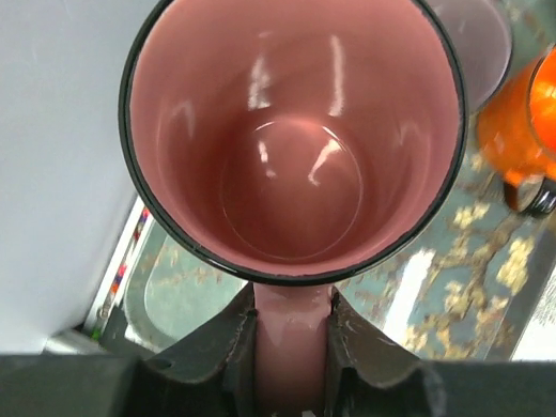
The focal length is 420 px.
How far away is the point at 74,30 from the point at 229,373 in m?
0.255

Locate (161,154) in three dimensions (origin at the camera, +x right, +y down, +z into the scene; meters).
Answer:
(-0.030, -0.014, 0.112)

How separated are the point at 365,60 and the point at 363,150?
0.034m

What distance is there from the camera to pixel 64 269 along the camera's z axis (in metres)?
0.348

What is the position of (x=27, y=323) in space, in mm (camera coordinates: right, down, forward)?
(-197, 90, 329)

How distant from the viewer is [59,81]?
258 mm

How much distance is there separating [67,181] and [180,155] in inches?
8.59

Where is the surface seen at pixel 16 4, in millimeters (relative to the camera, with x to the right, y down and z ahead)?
(-126, -98, 211)

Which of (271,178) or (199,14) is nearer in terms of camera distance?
(199,14)

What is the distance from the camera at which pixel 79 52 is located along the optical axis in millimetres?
264

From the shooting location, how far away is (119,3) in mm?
279

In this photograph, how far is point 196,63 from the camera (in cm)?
12.0

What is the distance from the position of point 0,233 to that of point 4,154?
2.12 inches

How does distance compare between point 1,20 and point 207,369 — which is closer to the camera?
point 207,369

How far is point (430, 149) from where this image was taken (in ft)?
0.367

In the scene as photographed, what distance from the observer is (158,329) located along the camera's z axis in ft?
1.163

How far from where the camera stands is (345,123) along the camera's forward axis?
0.490ft

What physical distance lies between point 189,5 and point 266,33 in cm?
2.5

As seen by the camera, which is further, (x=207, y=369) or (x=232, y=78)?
(x=232, y=78)

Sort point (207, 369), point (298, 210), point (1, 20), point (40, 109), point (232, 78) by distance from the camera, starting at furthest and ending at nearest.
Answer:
point (40, 109)
point (1, 20)
point (298, 210)
point (232, 78)
point (207, 369)

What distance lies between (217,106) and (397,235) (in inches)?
2.90

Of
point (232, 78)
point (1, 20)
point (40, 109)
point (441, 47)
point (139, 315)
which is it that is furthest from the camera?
point (139, 315)

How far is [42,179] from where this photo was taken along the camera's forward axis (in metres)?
0.280
